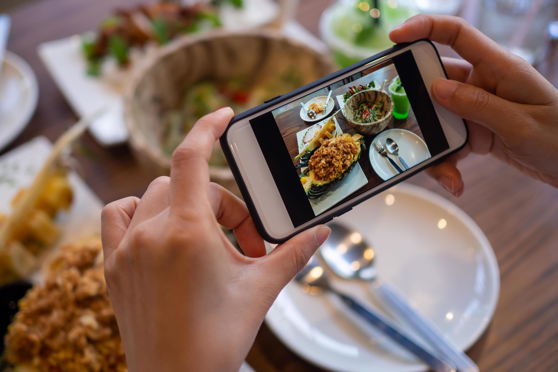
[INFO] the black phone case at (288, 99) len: 5.4 in
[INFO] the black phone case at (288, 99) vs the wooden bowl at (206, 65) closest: the black phone case
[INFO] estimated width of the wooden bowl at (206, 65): 7.7 in
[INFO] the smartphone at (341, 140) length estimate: 5.6 in
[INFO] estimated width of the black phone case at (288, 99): 2.9 in
